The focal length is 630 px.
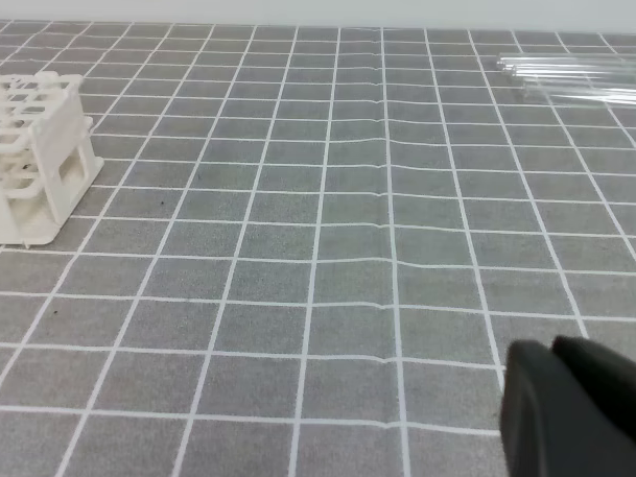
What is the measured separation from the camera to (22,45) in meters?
0.66

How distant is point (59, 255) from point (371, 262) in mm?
181

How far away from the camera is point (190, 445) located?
263 millimetres

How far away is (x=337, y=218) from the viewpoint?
40.1 centimetres

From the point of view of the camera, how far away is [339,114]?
0.53 metres

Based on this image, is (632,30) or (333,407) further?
(632,30)

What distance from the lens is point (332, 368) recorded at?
298 mm

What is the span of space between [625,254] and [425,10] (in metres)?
0.41

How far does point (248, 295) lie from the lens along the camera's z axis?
13.41 inches

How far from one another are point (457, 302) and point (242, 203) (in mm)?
157

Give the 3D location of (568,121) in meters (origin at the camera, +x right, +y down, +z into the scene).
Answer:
(0.200, -0.093, 0.516)

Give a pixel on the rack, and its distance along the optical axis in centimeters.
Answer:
(32, 158), 36.3 centimeters

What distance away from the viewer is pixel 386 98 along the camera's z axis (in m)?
0.55

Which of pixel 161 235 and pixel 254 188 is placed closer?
pixel 161 235

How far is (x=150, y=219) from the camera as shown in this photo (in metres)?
0.40

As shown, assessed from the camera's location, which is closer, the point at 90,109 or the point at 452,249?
the point at 452,249

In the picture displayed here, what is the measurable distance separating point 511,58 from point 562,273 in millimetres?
330

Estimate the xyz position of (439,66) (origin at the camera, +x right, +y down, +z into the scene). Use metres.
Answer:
(0.115, -0.163, 0.612)
